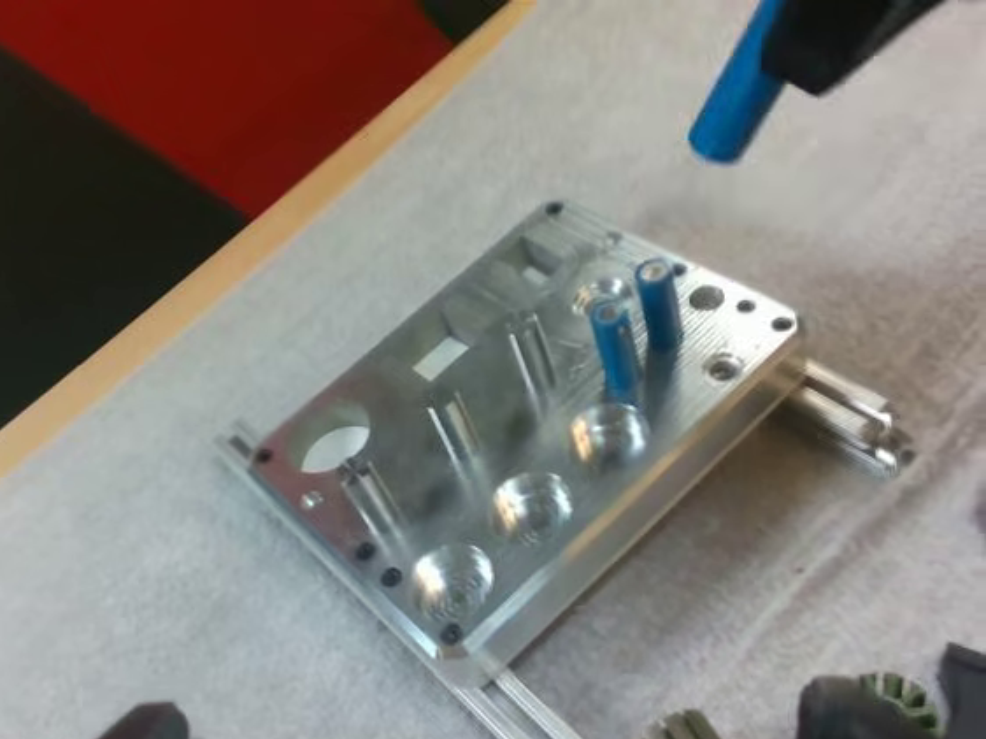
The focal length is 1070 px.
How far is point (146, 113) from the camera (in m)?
1.039
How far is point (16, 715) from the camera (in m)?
0.591
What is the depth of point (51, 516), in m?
0.678
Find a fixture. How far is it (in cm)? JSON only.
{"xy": [390, 439], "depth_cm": 55.5}
